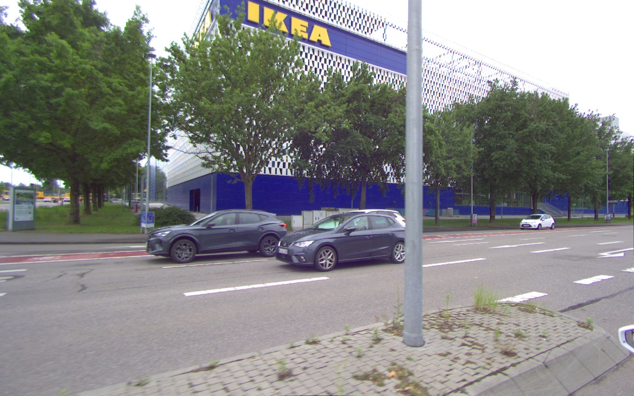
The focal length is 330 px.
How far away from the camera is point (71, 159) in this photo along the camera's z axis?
73.9ft

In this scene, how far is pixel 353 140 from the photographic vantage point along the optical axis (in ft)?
76.0

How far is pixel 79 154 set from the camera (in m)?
20.9

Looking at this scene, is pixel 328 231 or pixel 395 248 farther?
pixel 395 248

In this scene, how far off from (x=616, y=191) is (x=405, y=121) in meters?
78.6

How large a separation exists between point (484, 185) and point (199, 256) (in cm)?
3477

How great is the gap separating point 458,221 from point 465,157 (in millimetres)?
7457

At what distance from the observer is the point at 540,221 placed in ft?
102

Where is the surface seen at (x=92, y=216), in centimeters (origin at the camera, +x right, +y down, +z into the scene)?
(-1985, 133, 2841)

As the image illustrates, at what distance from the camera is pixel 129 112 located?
20147 mm

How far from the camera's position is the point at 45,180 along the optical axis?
1639 inches

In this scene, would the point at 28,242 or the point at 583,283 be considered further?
the point at 28,242

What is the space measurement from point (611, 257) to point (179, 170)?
2250 inches

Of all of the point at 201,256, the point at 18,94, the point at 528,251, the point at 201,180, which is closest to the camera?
the point at 201,256

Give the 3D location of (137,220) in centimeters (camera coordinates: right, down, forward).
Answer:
(-1263, 133, 2262)

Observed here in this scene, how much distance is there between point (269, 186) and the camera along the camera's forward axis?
3875 cm

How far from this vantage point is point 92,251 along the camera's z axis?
37.5 ft

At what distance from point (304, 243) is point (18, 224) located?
19.8m

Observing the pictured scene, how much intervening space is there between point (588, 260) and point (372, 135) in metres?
18.9

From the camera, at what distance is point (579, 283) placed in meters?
6.37

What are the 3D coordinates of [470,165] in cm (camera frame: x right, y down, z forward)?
(1662, -370, 3582)

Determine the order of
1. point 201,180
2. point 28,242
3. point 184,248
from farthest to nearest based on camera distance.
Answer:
1. point 201,180
2. point 28,242
3. point 184,248

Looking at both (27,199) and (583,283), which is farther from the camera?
(27,199)
